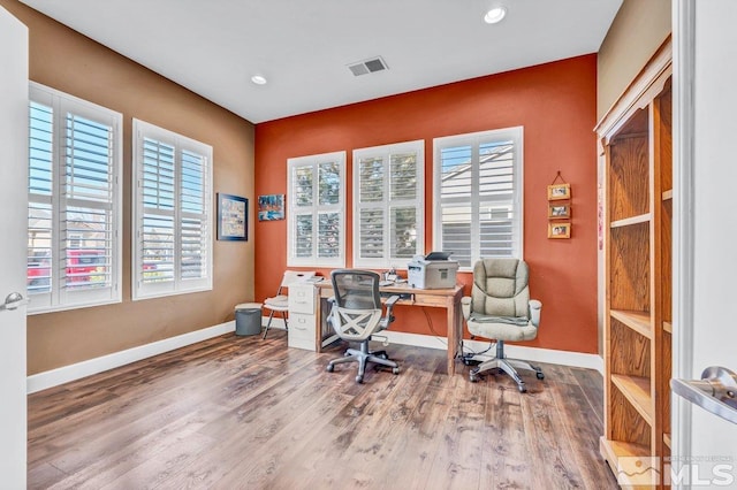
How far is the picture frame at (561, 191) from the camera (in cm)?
312.1
